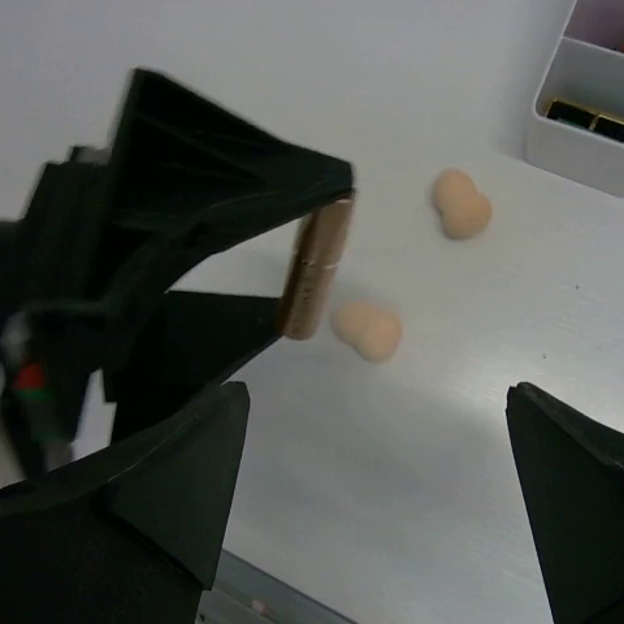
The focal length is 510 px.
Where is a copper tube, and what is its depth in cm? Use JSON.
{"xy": [323, 230], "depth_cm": 19.9}
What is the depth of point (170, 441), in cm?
9.8
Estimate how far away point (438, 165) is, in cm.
43.2
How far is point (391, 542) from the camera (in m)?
0.38
